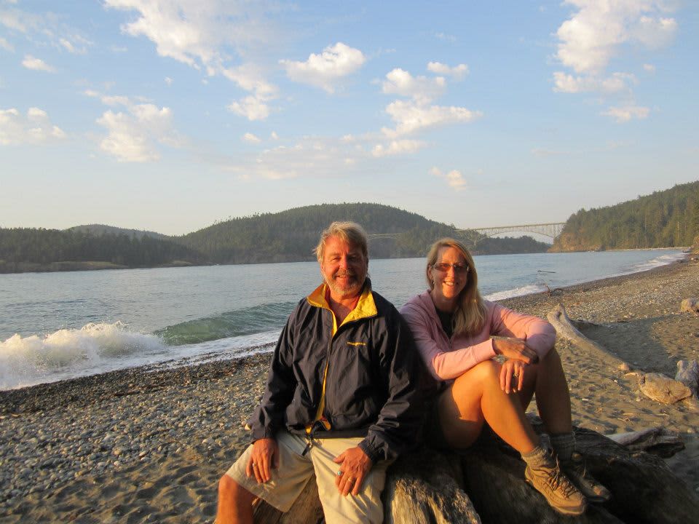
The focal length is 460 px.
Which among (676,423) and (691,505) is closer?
(691,505)

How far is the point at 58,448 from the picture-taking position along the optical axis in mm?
6211

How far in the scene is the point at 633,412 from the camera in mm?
5457

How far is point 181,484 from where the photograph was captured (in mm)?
4547

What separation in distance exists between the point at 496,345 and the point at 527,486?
2.85 ft

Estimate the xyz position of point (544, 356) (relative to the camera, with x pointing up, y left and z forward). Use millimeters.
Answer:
(-572, -1173, 2764)

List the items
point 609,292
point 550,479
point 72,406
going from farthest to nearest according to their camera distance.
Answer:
point 609,292, point 72,406, point 550,479

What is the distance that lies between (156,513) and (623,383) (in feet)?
20.8

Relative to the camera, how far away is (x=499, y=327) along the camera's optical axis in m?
3.37

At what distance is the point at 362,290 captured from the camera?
300cm

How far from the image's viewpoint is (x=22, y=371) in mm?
12609

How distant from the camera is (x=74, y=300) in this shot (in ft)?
117

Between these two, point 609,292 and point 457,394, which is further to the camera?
point 609,292

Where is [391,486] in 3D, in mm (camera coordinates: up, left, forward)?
(-1275, -238, 2605)

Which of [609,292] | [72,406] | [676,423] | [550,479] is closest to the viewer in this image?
[550,479]

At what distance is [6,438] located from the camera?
6977mm

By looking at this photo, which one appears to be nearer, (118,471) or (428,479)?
(428,479)

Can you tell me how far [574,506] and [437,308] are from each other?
1.46m

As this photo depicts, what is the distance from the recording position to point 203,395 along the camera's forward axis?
341 inches

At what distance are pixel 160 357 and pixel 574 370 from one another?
11.8 meters

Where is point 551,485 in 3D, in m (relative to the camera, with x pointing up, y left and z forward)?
(-1.27, -1.15, 2.60)

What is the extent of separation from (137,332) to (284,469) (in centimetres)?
1807

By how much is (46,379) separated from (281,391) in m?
11.7
